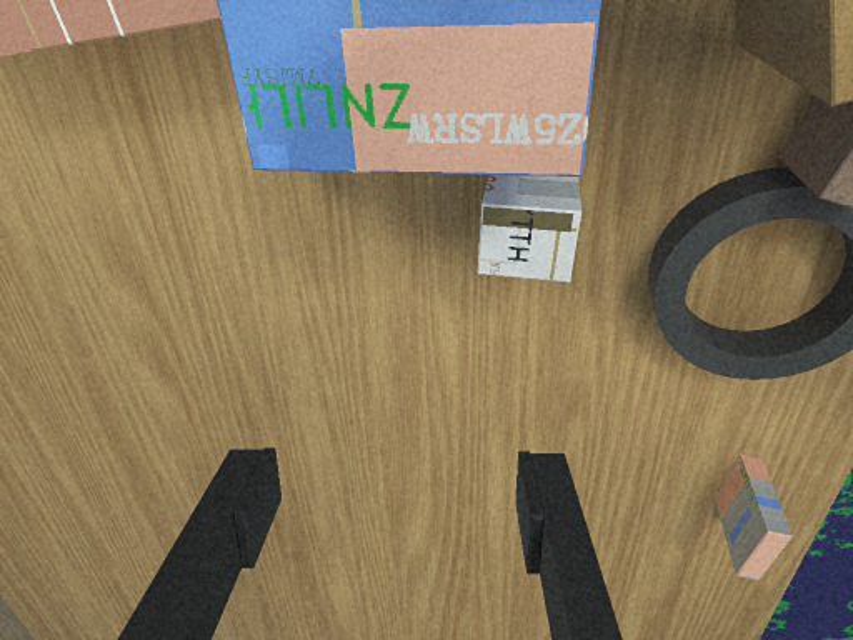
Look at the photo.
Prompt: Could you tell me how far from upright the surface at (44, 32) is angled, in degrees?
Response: 90

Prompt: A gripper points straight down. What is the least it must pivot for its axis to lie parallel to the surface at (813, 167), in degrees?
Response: 0

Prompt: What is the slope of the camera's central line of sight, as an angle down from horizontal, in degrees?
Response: 55

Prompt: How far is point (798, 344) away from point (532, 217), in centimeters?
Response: 17.4

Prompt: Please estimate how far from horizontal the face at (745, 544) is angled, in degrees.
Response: 89

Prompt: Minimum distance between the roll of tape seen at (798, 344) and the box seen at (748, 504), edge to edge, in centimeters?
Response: 7.9

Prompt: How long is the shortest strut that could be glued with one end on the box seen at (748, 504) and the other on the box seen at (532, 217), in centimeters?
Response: 20.1

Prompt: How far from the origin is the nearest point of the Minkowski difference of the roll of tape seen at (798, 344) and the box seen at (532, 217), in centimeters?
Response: 5.0

